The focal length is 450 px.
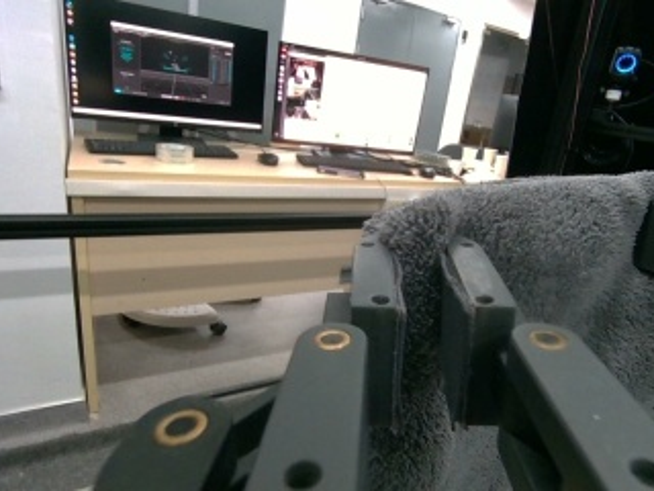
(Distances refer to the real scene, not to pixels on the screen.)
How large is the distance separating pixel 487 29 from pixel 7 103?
5.34 meters

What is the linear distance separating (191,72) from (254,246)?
0.64 meters

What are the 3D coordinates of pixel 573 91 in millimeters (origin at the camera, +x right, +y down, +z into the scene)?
(764, -479, 1305)

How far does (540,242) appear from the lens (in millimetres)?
129

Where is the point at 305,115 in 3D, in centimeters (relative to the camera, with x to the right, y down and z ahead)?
(-7.9, -50.0, 172.6)

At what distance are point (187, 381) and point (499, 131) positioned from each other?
1971mm

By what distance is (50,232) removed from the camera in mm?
878

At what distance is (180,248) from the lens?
1.36 meters

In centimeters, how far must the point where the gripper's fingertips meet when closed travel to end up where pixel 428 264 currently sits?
0.8

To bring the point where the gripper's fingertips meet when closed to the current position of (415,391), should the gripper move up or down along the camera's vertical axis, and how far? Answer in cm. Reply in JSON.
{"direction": "down", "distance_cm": 2.6}

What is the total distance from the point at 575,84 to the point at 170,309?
1.65 m

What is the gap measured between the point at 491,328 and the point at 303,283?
151.7cm

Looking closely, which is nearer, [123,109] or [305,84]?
[123,109]

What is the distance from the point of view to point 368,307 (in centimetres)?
8.1

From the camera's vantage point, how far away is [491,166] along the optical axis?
2003mm

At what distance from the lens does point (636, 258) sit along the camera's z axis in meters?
0.14

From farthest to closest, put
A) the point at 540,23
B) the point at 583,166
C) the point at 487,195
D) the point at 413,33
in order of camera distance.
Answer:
the point at 413,33, the point at 583,166, the point at 540,23, the point at 487,195

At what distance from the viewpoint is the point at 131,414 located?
4.611ft

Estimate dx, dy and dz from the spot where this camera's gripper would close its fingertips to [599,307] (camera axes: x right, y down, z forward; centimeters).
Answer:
(7.5, 1.4, 3.4)

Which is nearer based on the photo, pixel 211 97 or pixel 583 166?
pixel 583 166

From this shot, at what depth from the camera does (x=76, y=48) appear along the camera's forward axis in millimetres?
1400

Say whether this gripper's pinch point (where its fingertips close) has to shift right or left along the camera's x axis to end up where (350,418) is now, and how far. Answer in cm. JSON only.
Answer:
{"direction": "left", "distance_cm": 1.7}

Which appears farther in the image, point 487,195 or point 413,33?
point 413,33

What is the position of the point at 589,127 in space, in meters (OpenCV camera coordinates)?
(0.858, -0.385, 1.370)

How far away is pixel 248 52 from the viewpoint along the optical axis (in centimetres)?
160.0

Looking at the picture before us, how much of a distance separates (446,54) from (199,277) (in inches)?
182.37

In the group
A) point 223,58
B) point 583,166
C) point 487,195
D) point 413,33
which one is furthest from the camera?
point 413,33
